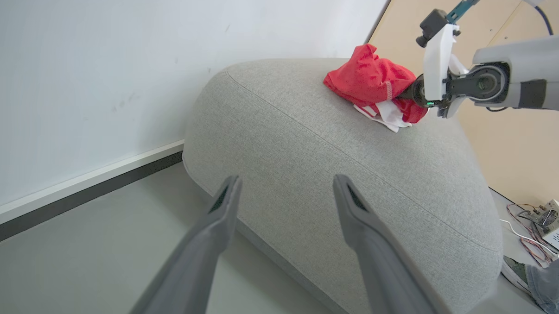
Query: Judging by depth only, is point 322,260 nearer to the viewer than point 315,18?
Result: yep
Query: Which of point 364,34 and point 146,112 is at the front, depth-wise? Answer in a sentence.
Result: Weighing point 364,34 against point 146,112 for camera distance, the nearer is point 146,112.
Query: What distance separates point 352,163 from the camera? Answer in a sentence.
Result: The range from the camera to point 352,163 is 310 mm.
